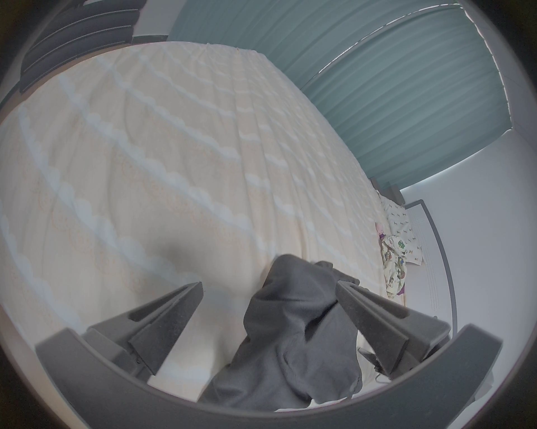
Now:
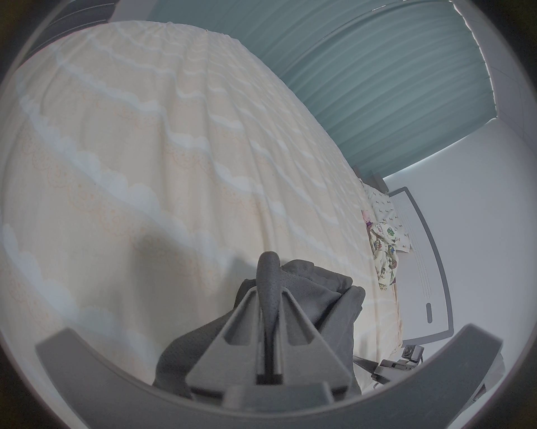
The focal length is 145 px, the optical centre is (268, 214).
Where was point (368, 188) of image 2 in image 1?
[385, 200]
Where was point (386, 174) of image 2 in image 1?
[403, 186]
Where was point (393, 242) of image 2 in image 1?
[403, 254]
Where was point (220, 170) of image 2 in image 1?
[276, 201]
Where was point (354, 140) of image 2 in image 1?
[372, 151]
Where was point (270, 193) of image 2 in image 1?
[305, 214]
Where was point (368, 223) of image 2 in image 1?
[381, 235]
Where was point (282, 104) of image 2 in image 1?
[309, 127]
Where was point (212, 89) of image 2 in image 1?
[261, 126]
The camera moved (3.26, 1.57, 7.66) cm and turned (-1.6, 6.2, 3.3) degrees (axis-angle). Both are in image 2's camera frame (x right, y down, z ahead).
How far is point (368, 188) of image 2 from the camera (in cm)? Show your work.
Match in image 1: (385, 200)
Lens distortion: too large to triangulate
Estimated depth: about 119.1 cm
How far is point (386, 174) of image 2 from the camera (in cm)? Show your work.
Match in image 1: (403, 186)
Lens distortion: too large to triangulate
Estimated depth: about 149.0 cm
